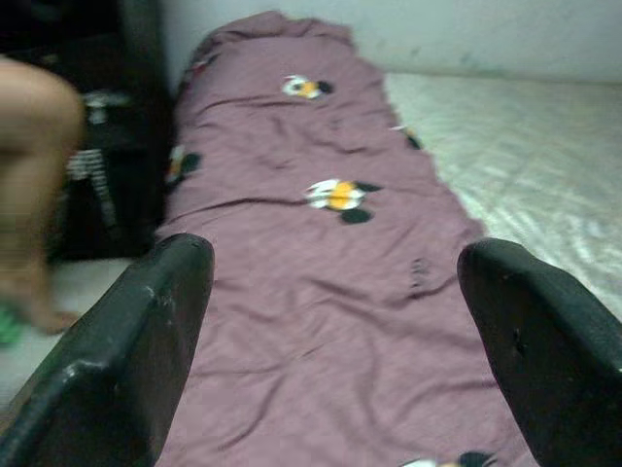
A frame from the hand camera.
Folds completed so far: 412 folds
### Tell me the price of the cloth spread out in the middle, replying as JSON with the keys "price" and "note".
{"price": null, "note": "The photo can't show what the cloth cost, so I can't tell."}

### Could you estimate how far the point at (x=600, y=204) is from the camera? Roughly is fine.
770 mm

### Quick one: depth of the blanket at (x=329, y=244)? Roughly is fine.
576 mm

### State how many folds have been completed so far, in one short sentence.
So far, 412 folds have been completed.

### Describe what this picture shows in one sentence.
A mauve cloth with a white, yellow and dark printed pattern is spread out on a pale surface between two dark gripper fingers, with part of a person's bare leg and a black object at the left.

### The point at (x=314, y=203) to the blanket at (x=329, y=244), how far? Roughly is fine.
105 mm

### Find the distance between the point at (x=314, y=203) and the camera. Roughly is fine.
655 mm

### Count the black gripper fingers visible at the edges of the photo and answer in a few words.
Two gripper fingers

